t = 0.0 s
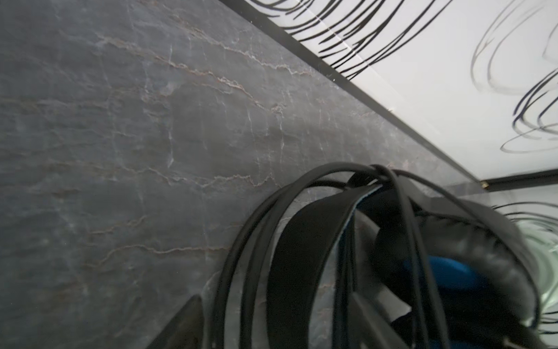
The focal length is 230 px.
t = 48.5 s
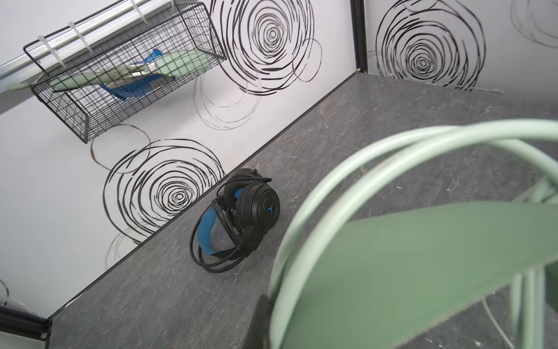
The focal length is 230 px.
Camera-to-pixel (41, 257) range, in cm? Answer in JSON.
{"estimate_cm": 54.5}
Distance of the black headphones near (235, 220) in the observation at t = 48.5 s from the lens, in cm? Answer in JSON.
{"estimate_cm": 47.8}
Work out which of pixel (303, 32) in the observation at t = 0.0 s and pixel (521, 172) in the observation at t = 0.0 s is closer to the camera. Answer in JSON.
{"estimate": "pixel (303, 32) in the observation at t = 0.0 s"}
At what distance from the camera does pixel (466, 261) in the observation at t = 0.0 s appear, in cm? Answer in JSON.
{"estimate_cm": 14.6}
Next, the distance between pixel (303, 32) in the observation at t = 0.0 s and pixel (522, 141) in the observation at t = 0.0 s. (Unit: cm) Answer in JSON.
{"estimate_cm": 48.6}
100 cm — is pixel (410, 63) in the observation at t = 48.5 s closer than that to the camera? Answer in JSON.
{"estimate": true}
